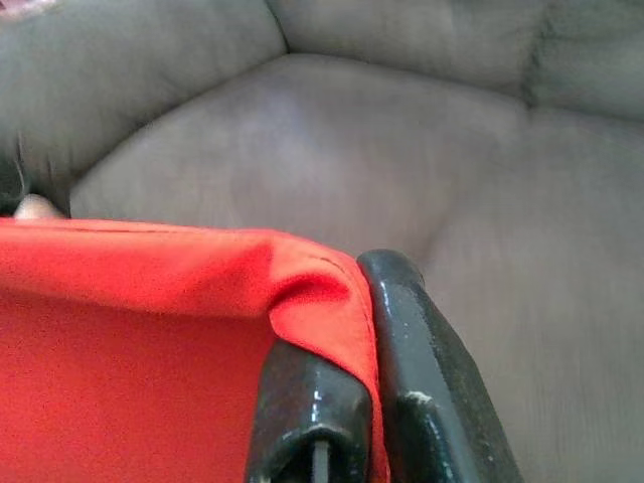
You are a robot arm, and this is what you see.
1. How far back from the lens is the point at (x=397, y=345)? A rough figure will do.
About 6 cm
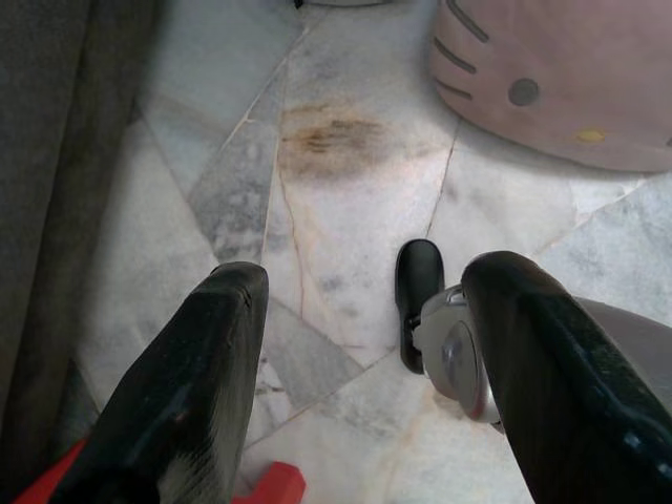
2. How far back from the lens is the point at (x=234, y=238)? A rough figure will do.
About 64 cm
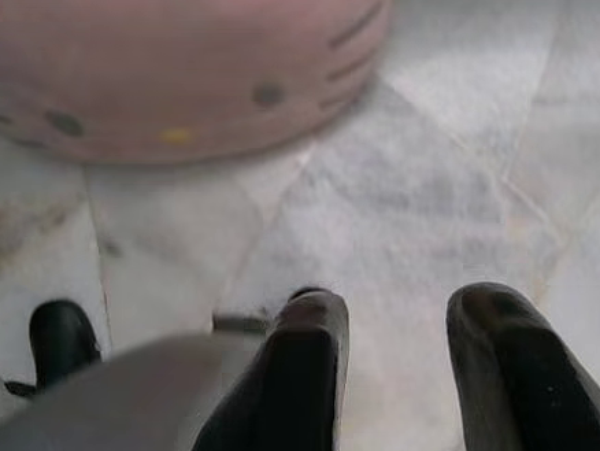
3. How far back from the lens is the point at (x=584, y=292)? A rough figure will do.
About 61 cm
